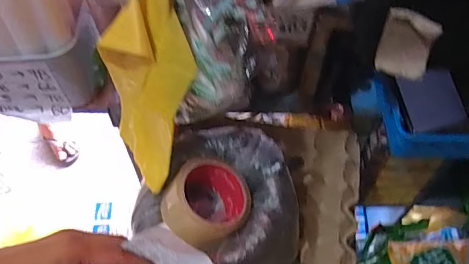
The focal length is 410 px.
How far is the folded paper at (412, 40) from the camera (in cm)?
36.8
